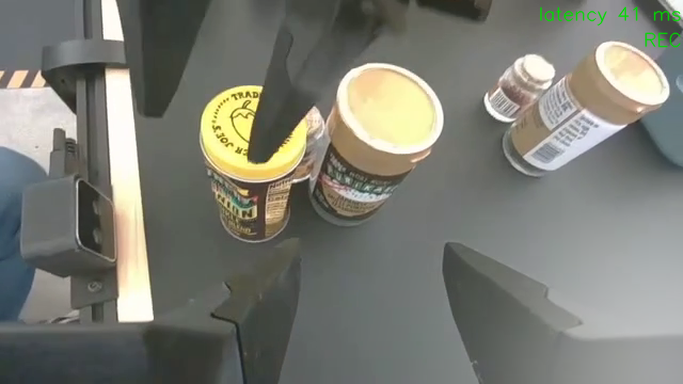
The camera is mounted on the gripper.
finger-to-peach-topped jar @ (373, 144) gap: 7.3 cm
